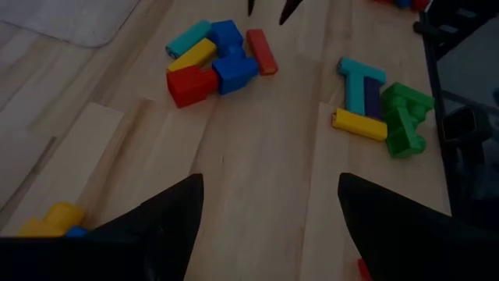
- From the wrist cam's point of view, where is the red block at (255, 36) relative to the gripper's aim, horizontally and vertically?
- Left by 0.2 inches, then up by 3.0 inches
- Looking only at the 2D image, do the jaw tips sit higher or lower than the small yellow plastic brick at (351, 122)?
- Lower
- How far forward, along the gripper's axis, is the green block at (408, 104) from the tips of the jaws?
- 10.5 inches
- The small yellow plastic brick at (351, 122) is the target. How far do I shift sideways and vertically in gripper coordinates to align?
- Right by 4.9 inches, then down by 1.4 inches
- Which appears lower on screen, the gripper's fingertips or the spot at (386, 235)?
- The spot at (386, 235)
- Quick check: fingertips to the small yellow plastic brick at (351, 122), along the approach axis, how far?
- 9.2 inches
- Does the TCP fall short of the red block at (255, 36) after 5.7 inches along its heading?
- Yes
